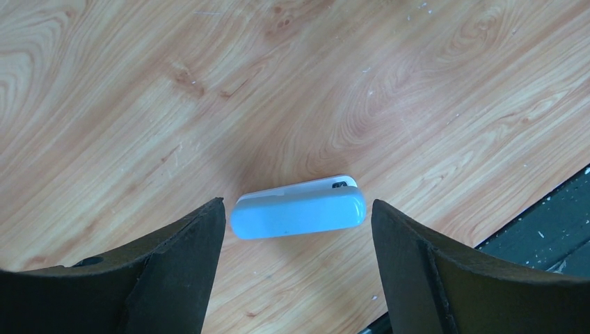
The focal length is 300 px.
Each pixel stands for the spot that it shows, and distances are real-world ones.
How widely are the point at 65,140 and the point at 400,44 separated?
0.288 metres

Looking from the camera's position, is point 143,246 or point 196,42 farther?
point 196,42

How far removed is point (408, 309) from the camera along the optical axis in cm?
9.9

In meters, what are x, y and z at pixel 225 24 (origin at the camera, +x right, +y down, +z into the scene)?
(-0.059, -0.115, 0.235)

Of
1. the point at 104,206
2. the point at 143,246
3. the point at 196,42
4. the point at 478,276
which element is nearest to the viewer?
the point at 478,276

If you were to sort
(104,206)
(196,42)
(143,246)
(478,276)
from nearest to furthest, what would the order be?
(478,276), (143,246), (196,42), (104,206)

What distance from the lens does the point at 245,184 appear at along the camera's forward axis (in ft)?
0.866

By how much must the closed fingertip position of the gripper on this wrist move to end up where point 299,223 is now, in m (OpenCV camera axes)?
(0.001, 0.023, 0.075)

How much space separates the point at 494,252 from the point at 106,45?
1.276ft

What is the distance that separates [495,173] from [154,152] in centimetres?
30.4

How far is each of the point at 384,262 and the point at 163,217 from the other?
210mm

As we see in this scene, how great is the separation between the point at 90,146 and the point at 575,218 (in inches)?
17.54

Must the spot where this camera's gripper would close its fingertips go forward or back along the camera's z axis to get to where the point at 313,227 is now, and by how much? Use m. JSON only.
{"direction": "forward", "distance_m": 0.074}

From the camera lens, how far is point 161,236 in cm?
9.3

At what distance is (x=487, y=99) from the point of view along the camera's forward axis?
0.851 feet

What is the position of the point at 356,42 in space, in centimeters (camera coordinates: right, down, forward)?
(4.6, -10.3, 24.4)

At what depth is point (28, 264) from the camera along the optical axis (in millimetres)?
268

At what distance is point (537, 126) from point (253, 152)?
25.4 centimetres

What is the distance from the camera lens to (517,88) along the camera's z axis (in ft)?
0.848

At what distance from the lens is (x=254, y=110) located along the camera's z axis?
251 mm

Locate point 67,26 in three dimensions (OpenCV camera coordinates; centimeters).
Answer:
(-17.9, -11.1, 22.9)

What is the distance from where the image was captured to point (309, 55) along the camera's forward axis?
24.4cm

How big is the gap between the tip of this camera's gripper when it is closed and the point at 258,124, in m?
0.123

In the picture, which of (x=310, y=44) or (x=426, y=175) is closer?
(x=310, y=44)

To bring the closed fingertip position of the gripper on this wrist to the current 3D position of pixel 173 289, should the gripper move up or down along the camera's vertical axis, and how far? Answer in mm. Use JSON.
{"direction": "down", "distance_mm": 18}

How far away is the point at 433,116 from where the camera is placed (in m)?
0.260

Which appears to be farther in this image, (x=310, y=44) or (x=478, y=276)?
(x=310, y=44)
